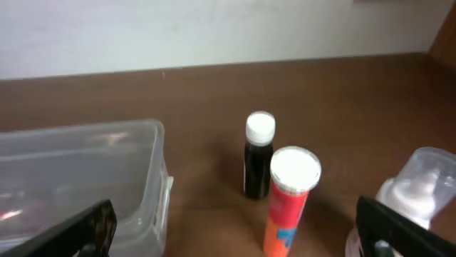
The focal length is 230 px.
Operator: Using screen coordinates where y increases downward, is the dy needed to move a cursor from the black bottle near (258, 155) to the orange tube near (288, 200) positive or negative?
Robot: Positive
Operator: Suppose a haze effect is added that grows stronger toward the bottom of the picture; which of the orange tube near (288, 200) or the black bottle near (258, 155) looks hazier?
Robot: The orange tube
